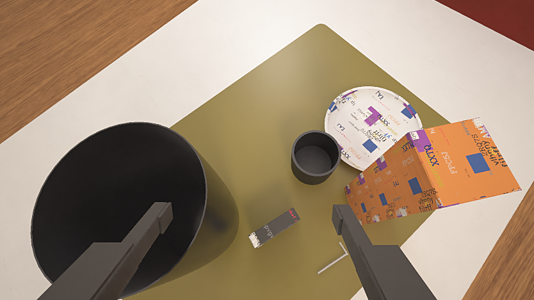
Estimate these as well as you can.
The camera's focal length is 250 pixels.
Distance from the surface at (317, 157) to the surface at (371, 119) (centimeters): 10.6
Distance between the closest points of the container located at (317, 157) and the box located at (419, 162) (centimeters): 2.4
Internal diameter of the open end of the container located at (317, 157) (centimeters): 5.6
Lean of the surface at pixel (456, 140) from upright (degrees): 90
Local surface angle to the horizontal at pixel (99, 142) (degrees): 90
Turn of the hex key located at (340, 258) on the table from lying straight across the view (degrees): 30
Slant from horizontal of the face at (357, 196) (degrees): 90
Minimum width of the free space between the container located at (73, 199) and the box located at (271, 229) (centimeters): 1.7
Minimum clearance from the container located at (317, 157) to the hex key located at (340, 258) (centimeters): 8.0
